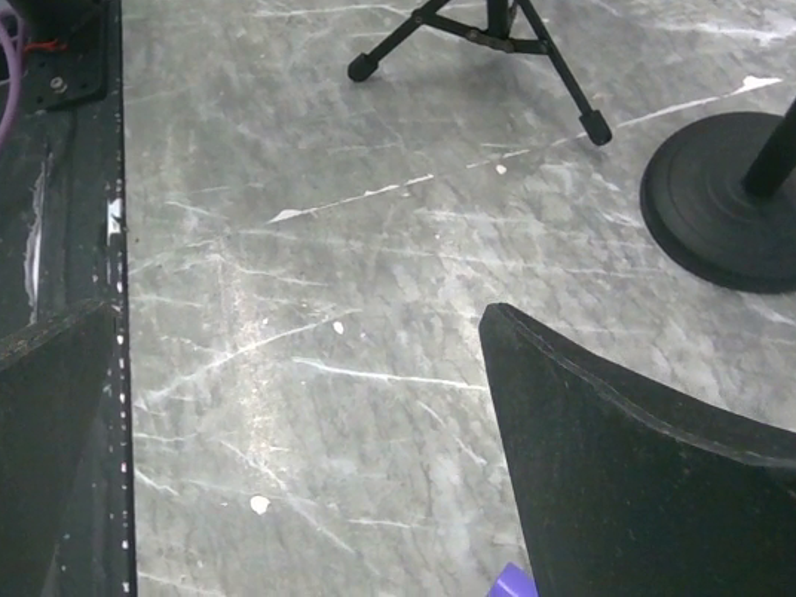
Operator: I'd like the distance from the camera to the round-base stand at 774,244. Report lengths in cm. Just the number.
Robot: 33.1
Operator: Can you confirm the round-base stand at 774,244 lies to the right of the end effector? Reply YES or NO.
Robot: YES.
